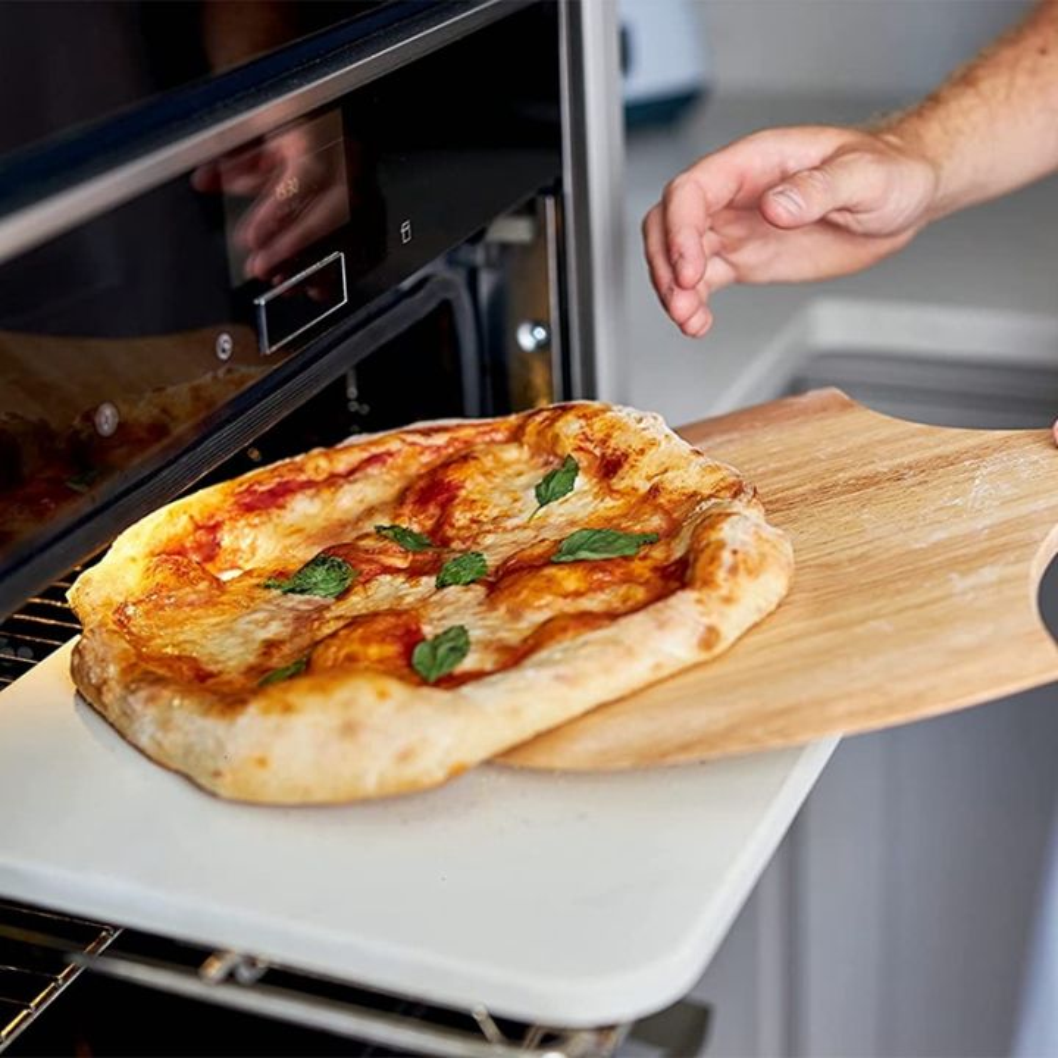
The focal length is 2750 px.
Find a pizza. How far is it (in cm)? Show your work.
Position in the image: (418, 601)
Endpoints: (77, 678), (764, 519)
Apparent size = √((764 − 77)² + (678 − 519)²) = 705 px
Actual size ≈ 28.0 cm
Distance from the camera = focal length × actual size / apparent size = 2750 × 28.0 / 705 = 109.2 cm
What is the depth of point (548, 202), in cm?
130.8
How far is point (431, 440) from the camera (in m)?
1.209
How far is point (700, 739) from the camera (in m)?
1.005
